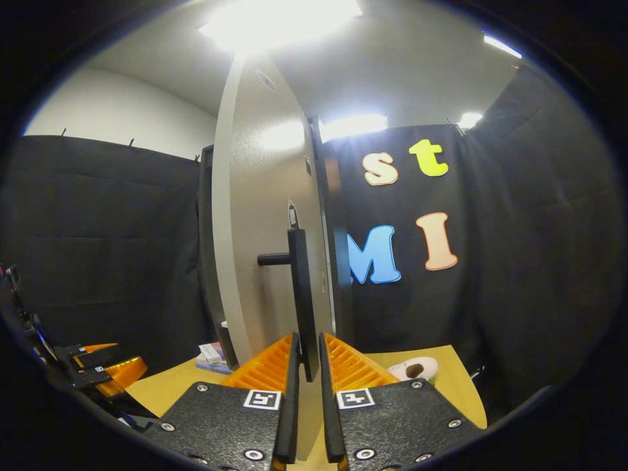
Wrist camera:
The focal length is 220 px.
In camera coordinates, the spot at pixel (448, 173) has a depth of 839 mm.
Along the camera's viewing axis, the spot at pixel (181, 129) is 1437 mm out.
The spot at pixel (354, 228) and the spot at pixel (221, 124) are 882 mm apart.
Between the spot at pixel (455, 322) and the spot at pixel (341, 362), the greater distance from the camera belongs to the spot at pixel (455, 322).
